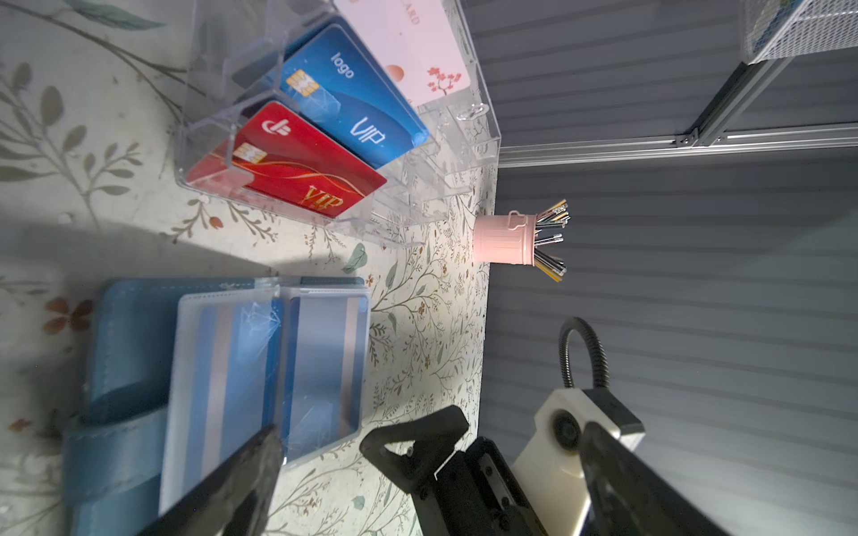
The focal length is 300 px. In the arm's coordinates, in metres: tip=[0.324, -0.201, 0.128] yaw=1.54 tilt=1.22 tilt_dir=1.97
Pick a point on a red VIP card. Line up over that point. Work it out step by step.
Red VIP card: pixel (287, 171)
Where the gripper would land: (223, 391)
Error right in the picture ~ 0.030 m
Error up in the picture ~ 0.092 m
Picture right, in the arm's axes = (cos(yaw), sin(yaw)) = (cos(1.54), sin(1.54)) = (0.031, 1.000)
Picture up, in the arm's axes = (-sin(yaw), cos(yaw)) = (-1.000, 0.031)
Move = error right * picture right + error up * picture up = 0.030 * (0.031, 1.000) + 0.092 * (-1.000, 0.031) = (-0.091, 0.033) m
New position = tip + move = (0.324, -0.201) + (-0.091, 0.033) = (0.233, -0.168) m
Distance to move = sqrt((-0.091)**2 + 0.033**2) = 0.097 m
Lined up before the move (within 0.02 m)? 0.097 >= 0.02, so no
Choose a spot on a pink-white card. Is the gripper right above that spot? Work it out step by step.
Pink-white card: pixel (414, 50)
Where the gripper would land: (223, 391)
Error right in the picture ~ 0.055 m
Error up in the picture ~ 0.146 m
Picture right, in the arm's axes = (cos(yaw), sin(yaw)) = (cos(1.54), sin(1.54)) = (0.031, 1.000)
Picture up, in the arm's axes = (-sin(yaw), cos(yaw)) = (-1.000, 0.031)
Move = error right * picture right + error up * picture up = 0.055 * (0.031, 1.000) + 0.146 * (-1.000, 0.031) = (-0.144, 0.060) m
New position = tip + move = (0.324, -0.201) + (-0.144, 0.060) = (0.180, -0.141) m
Distance to move = sqrt((-0.144)**2 + 0.060**2) = 0.156 m
Lined up (within 0.02 m)? 0.156 >= 0.02, so no
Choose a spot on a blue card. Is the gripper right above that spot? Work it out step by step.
Blue card: pixel (353, 97)
Where the gripper would land: (223, 391)
Error right in the picture ~ 0.035 m
Error up in the picture ~ 0.120 m
Picture right, in the arm's axes = (cos(yaw), sin(yaw)) = (cos(1.54), sin(1.54)) = (0.031, 1.000)
Picture up, in the arm's axes = (-sin(yaw), cos(yaw)) = (-1.000, 0.031)
Move = error right * picture right + error up * picture up = 0.035 * (0.031, 1.000) + 0.120 * (-1.000, 0.031) = (-0.119, 0.039) m
New position = tip + move = (0.324, -0.201) + (-0.119, 0.039) = (0.205, -0.162) m
Distance to move = sqrt((-0.119)**2 + 0.039**2) = 0.125 m
Lined up (within 0.02 m)? 0.125 >= 0.02, so no
